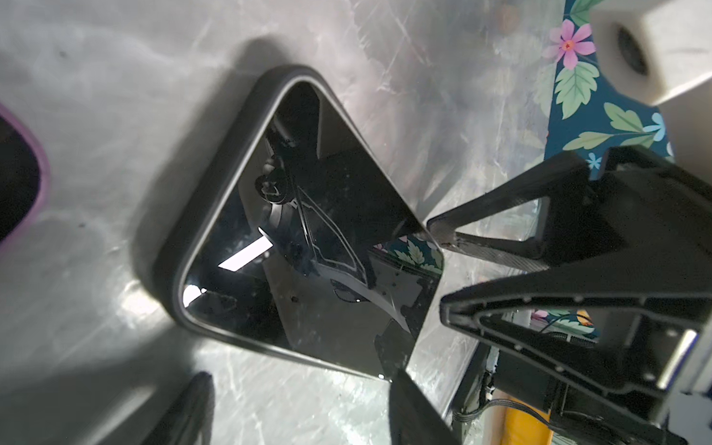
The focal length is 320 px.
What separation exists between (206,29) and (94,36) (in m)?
0.026

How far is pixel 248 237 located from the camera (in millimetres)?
89

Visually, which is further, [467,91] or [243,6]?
[467,91]

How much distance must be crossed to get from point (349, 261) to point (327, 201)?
0.029m

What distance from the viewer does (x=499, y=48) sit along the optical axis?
0.869 feet

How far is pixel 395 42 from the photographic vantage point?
0.471ft

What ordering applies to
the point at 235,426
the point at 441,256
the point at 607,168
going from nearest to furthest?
the point at 235,426
the point at 607,168
the point at 441,256

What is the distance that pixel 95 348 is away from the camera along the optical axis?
0.223 feet

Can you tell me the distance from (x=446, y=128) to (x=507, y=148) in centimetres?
16.7

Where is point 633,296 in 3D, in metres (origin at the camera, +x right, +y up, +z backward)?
(0.088, -0.022, -0.122)

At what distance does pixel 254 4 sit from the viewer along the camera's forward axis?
0.082 metres

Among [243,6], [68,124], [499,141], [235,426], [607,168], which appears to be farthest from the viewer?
[499,141]

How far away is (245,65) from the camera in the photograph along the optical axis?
0.277ft

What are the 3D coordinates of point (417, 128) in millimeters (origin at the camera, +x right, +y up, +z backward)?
(31, 48, -178)

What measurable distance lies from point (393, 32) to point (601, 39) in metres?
0.077

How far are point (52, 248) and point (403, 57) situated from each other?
14.8 centimetres

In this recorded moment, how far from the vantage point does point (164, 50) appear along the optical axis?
0.066 metres

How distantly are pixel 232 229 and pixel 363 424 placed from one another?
0.163 meters

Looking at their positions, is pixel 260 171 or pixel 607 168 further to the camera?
pixel 607 168

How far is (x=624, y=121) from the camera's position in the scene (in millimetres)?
530

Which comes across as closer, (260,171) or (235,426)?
(260,171)

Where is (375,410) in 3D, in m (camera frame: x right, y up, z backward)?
(0.010, -0.109, -0.210)

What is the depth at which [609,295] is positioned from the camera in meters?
0.124
